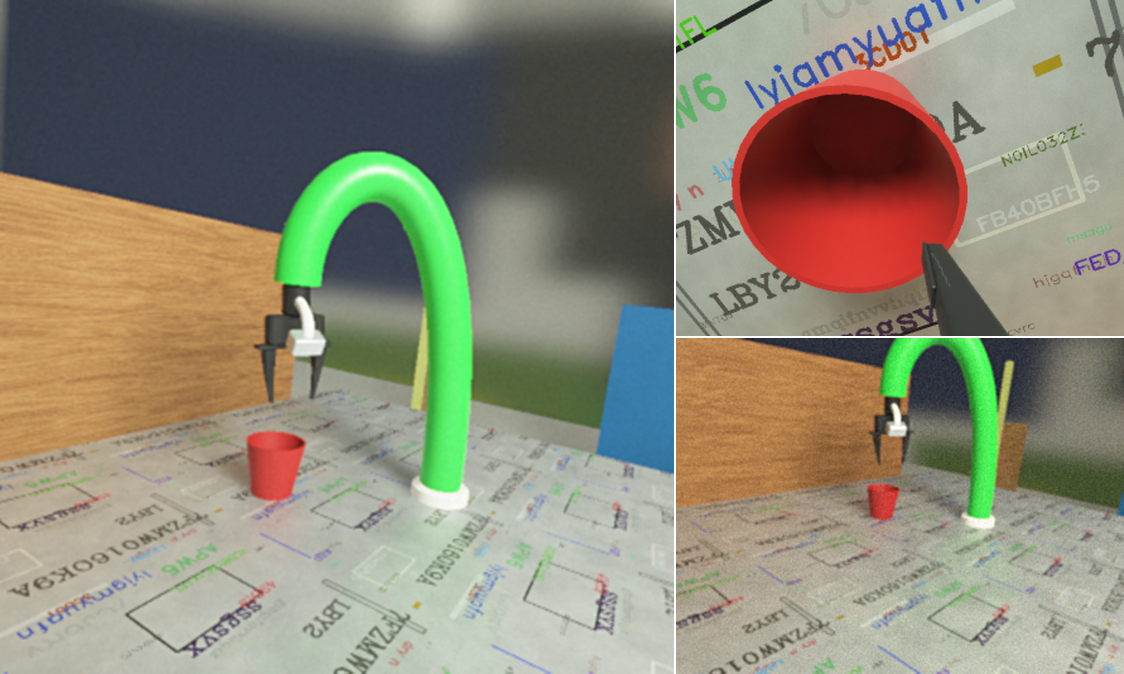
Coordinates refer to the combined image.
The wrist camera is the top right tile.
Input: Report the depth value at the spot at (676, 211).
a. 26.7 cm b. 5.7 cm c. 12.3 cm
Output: a.
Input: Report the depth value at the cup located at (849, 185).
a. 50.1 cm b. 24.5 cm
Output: b.
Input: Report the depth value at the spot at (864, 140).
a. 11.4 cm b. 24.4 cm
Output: b.
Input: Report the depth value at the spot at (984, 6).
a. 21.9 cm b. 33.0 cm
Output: a.
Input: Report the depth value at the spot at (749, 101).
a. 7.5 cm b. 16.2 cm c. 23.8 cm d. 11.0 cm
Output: c.
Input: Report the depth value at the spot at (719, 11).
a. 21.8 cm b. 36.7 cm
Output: a.
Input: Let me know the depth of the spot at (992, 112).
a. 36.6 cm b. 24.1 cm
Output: b.
